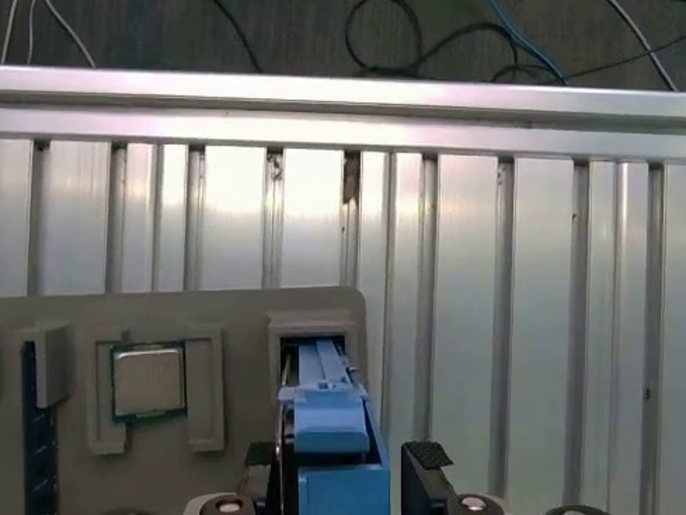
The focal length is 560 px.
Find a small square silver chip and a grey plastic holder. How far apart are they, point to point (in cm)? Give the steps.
Small square silver chip: pixel (148, 379), depth ≈ 26.5 cm
Grey plastic holder: pixel (0, 470), depth ≈ 27.3 cm
Difference in the image plane ≈ 8.9 cm
Depth difference = 27.3 − 26.5 = 0.8 cm
Straight-line distance = √(difference in the image plane² + depth difference²) = √(8.9² + 0.8²) = 8.9 cm
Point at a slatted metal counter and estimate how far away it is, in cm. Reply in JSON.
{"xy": [533, 261], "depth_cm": 28.9}
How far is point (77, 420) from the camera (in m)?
0.274
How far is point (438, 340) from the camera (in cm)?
28.7
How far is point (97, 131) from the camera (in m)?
0.285
